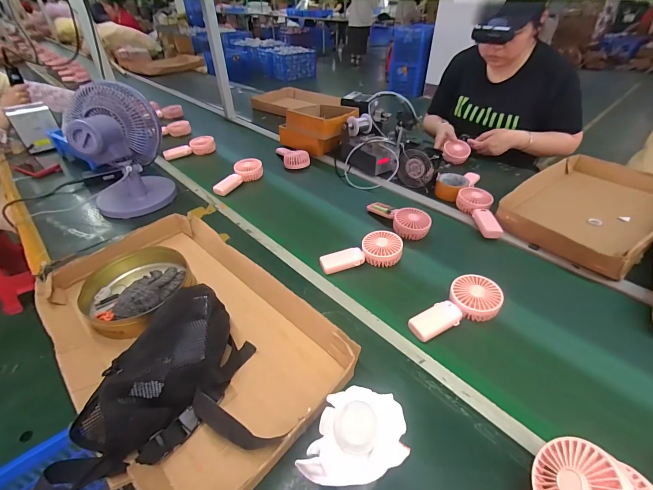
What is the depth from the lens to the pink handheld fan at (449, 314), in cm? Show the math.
Edges: (408, 322), (502, 290)
Actual size parallel to the image plane: about 18.1 cm
Size in pixels = sqrt((502 - 408)^2 + (322 - 290)^2) = 99 px
Focal length: about 310 px
Depth = focal length * actual size / size in pixels = 310 * 18.1 / 99 = 56.7 cm
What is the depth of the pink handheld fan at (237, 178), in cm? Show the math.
Edges: (212, 188), (262, 163)
Actual size parallel to the image plane: about 17.5 cm
Size in pixels = sqrt((262 - 212)^2 + (188 - 163)^2) = 56 px
Depth = focal length * actual size / size in pixels = 310 * 17.5 / 56 = 96.9 cm
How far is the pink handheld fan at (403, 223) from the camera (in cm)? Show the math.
Edges: (366, 210), (432, 221)
Actual size parallel to the image plane: about 17.1 cm
Size in pixels = sqrt((432 - 366)^2 + (221 - 210)^2) = 67 px
Depth = focal length * actual size / size in pixels = 310 * 17.1 / 67 = 79.1 cm
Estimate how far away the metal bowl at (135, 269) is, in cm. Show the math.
Edges: (91, 328), (177, 251)
Actual size parallel to the image plane: about 22.7 cm
Size in pixels = sqrt((177 - 91)^2 + (328 - 251)^2) = 115 px
Depth = focal length * actual size / size in pixels = 310 * 22.7 / 115 = 61.2 cm
